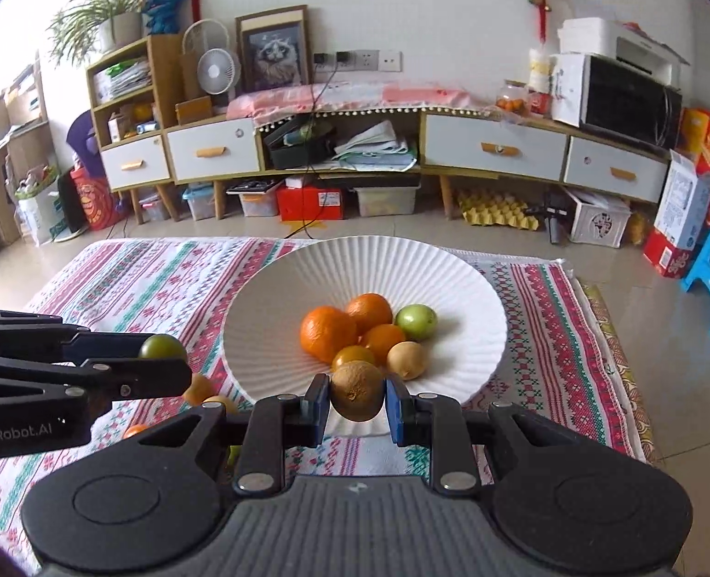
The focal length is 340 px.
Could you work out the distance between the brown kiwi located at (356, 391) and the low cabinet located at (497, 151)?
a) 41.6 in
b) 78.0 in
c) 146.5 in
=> a)
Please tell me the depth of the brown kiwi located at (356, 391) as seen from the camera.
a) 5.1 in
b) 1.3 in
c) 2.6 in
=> a)
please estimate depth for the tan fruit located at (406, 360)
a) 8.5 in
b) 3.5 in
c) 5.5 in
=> a)
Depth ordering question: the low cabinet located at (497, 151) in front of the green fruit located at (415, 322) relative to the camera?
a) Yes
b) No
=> b)
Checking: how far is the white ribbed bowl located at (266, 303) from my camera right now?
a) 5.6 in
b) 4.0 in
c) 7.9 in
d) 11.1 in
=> d)
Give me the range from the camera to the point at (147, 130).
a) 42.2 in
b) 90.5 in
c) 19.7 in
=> a)
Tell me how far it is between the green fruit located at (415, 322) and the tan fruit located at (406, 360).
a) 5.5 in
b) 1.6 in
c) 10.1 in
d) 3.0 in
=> b)
